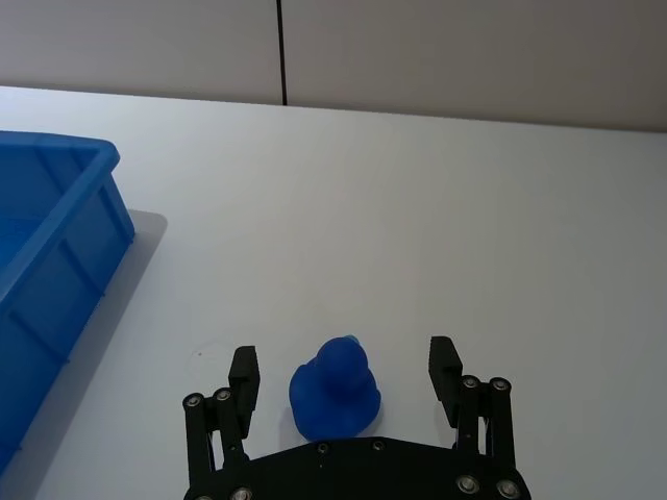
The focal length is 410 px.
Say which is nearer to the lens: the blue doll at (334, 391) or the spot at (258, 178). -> The blue doll at (334, 391)
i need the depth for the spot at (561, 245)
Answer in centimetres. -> Roughly 30.6 centimetres
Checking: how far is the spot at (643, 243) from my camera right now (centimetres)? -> Roughly 31.0 centimetres
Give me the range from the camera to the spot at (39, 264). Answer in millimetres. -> Roughly 196 millimetres
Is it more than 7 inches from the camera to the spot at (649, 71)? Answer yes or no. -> Yes
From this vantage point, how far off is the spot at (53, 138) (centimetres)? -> Roughly 25.7 centimetres
